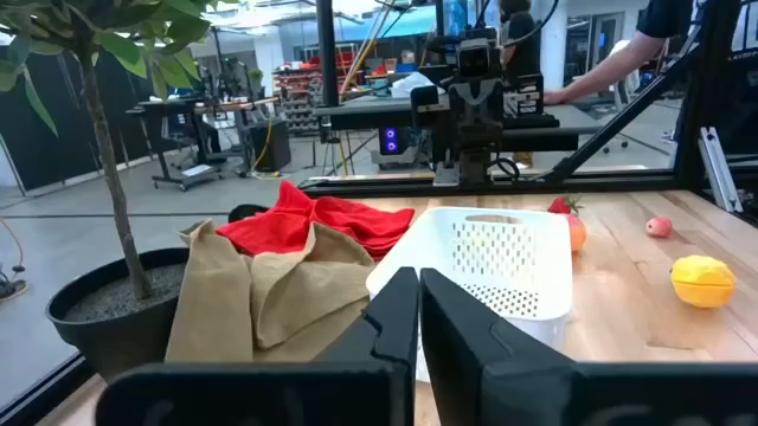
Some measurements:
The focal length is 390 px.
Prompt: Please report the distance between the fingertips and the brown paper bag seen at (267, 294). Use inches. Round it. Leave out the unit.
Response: 10

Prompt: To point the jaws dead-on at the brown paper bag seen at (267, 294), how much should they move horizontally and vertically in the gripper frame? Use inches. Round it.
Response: 4 to the left; 5 down

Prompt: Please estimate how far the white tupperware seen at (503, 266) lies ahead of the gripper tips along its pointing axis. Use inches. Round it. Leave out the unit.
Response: 10

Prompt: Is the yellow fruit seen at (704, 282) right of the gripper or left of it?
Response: right

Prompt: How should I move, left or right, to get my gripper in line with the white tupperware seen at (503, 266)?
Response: right

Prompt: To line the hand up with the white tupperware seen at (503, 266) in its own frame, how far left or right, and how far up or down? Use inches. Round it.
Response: 5 to the right; 5 down

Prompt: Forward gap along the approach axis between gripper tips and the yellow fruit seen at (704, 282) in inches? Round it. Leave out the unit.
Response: 8

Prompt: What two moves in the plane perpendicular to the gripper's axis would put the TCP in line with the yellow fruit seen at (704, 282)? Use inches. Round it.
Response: 11 to the right; 5 down

